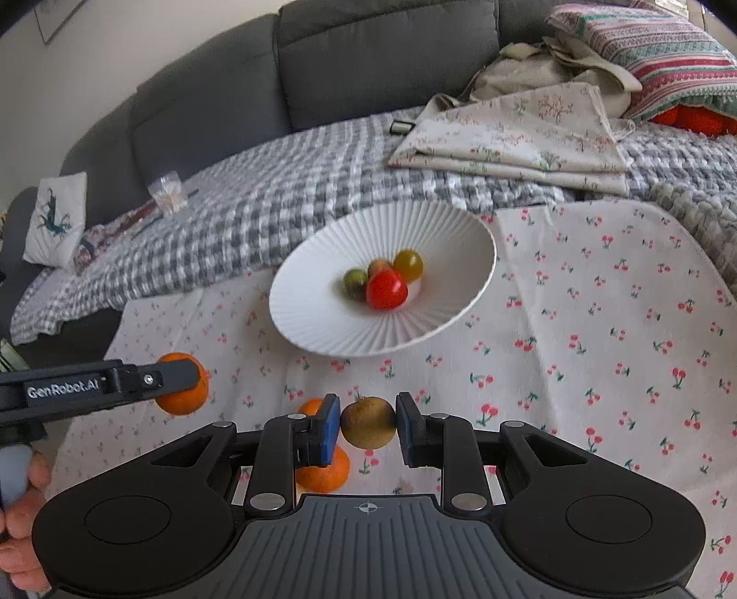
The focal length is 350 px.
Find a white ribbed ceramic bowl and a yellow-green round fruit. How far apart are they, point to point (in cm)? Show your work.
White ribbed ceramic bowl: pixel (322, 318), depth ≈ 31.3 cm
Yellow-green round fruit: pixel (408, 264), depth ≈ 31.8 cm
Offset in the image plane ≈ 9.4 cm
Depth offset = 31.8 - 31.3 = 0.5 cm
Straight-line distance = sqrt(offset in the image plane^2 + depth offset^2) = sqrt(9.4^2 + 0.5^2) = 9.4 cm
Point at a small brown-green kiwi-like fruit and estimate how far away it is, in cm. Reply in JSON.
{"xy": [367, 423], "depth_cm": 12.3}
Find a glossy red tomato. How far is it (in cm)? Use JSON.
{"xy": [386, 289], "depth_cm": 30.1}
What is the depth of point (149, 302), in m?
0.482
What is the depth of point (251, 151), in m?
0.773
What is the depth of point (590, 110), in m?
0.353
